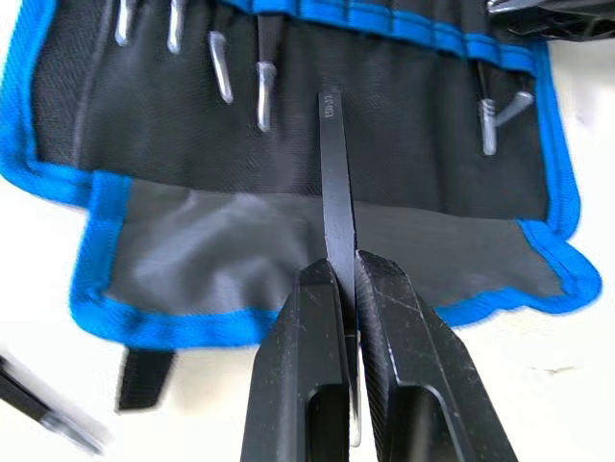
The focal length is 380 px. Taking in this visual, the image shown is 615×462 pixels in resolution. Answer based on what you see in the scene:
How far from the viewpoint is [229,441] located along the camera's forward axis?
0.115 m

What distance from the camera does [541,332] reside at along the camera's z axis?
5.85 inches

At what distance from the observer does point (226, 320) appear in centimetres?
10.5

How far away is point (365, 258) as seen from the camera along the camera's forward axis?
88 mm

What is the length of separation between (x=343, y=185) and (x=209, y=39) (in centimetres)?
7.4

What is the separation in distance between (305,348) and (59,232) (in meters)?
0.093

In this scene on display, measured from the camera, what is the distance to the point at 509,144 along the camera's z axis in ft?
0.524

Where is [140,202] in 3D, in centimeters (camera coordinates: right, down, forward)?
(-5.2, -0.9, 11.7)

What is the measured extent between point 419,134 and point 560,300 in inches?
3.21

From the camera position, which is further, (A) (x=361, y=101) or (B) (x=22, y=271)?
(A) (x=361, y=101)

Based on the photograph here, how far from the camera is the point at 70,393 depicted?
10.8 centimetres

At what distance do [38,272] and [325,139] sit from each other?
9.4cm

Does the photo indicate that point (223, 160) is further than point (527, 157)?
No

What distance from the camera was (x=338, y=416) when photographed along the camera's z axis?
58 millimetres

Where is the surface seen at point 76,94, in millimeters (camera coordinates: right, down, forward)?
(-72, -42, 117)

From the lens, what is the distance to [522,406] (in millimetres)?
142

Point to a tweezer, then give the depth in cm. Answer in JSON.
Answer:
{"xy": [337, 184], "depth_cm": 10.7}

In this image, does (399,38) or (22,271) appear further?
(399,38)
